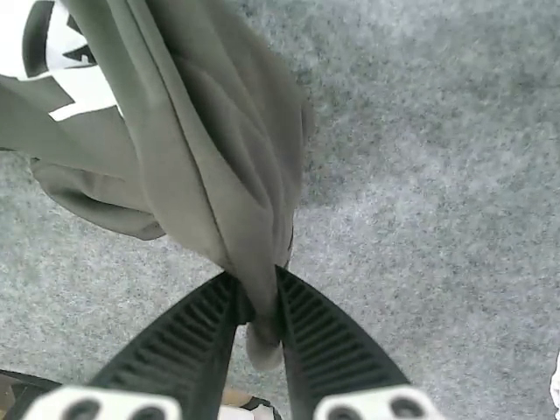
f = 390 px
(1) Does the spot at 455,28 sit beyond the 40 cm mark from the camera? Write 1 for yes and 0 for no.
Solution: 0
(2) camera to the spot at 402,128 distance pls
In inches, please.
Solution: 7.9 in
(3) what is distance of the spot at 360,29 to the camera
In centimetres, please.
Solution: 18.3 cm
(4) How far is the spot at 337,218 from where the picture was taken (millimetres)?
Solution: 223 mm
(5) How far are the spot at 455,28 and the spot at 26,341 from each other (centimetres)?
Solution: 31.2 cm
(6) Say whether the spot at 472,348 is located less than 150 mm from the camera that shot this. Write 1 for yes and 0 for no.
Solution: 0
